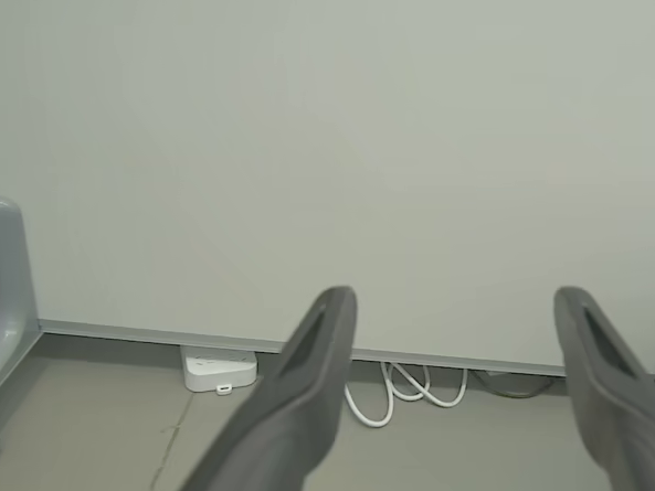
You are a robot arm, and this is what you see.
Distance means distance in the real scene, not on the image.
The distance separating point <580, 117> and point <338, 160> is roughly 293mm.
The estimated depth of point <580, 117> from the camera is 601mm.
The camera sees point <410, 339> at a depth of 775mm.
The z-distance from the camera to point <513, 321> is 752mm.
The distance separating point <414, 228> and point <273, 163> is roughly 184mm.
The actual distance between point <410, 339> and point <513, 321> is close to 153mm.
